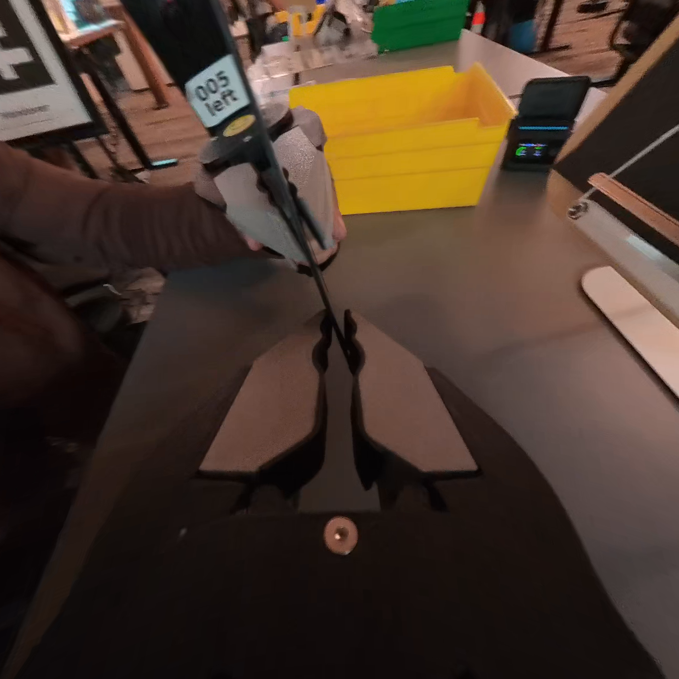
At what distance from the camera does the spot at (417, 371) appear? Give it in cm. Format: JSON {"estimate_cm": 9.4}
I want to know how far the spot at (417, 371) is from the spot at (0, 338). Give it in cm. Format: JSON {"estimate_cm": 43.5}
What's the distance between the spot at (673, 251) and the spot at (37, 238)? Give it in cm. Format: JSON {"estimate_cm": 56.3}
